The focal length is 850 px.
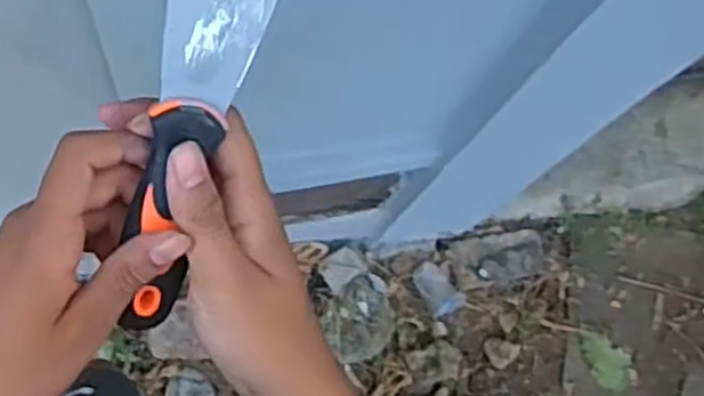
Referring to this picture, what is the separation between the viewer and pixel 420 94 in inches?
36.51

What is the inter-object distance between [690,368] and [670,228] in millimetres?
271

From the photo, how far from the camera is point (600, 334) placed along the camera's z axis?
171.2 centimetres

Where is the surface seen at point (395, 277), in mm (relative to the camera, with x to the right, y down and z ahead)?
(77, 147, 1611)

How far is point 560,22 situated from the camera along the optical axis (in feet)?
2.39

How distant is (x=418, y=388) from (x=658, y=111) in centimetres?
72.7

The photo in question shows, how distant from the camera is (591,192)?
1712 millimetres

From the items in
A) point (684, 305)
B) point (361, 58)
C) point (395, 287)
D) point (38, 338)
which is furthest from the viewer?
point (684, 305)

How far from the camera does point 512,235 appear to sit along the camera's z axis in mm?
1666

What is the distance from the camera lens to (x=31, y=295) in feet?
1.12

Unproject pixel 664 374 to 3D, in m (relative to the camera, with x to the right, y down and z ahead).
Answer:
(0.591, 0.337, 1.744)

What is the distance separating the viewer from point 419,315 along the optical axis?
1619mm

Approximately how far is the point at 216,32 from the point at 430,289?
130.8cm

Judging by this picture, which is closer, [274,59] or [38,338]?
[38,338]

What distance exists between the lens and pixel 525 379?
5.500ft

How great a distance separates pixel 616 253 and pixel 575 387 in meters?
0.27

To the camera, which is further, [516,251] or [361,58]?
[516,251]

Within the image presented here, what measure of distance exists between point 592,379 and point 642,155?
0.44 metres

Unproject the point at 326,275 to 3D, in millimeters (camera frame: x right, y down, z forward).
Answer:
(-48, 140, 1558)

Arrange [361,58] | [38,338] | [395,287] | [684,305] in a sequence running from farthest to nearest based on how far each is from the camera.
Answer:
1. [684,305]
2. [395,287]
3. [361,58]
4. [38,338]

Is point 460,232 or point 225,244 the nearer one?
point 225,244

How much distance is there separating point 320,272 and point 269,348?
118.3cm

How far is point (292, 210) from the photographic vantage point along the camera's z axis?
1.31 meters
